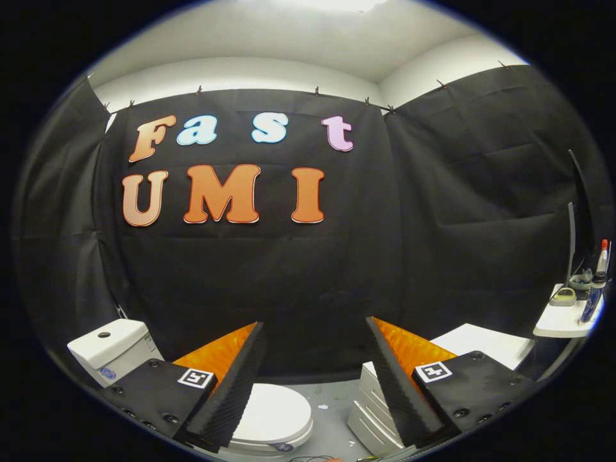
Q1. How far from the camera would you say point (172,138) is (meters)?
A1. I'd say 0.985 m.

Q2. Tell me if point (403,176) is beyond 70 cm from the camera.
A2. yep

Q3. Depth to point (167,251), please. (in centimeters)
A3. Approximately 92.7 cm.

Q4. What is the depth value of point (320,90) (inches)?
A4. Its depth is about 56.9 in.

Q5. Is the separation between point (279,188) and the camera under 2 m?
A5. yep

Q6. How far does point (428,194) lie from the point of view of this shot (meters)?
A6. Point (428,194) sits about 1.075 m away.

